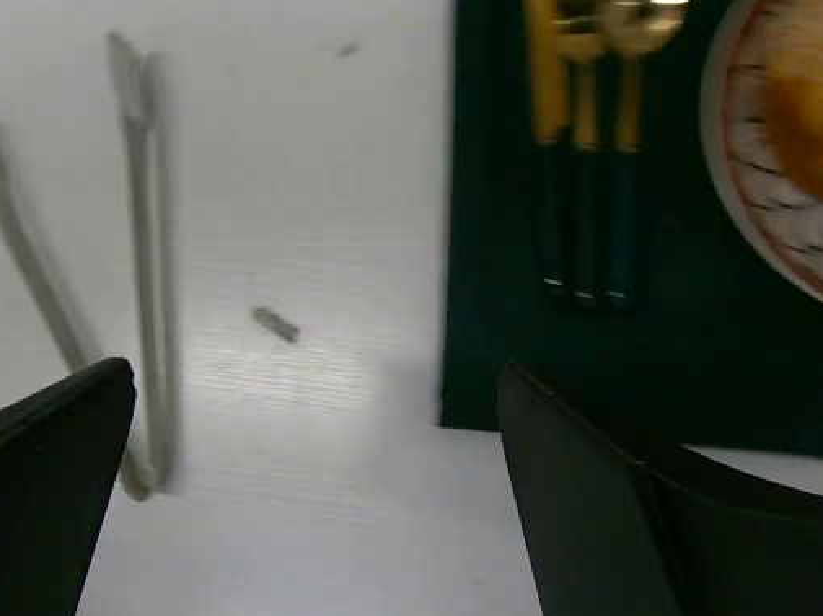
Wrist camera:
1. How far is the plate located at (786, 119) from the end effector fingertips? (Unit: millimetres) A rough figure will do. Format: JSON
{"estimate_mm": 282}
2. How far must the end effector move forward until its tips are level with the small scrap located at (276, 326)? (Unit: millimetres) A rough figure will do. Format: JSON
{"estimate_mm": 136}
3. I need to line up with the small scrap located at (276, 326). How far sideways? (Unit: millimetres) A rough figure will do. Format: JSON Count right as positive.
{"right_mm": -29}
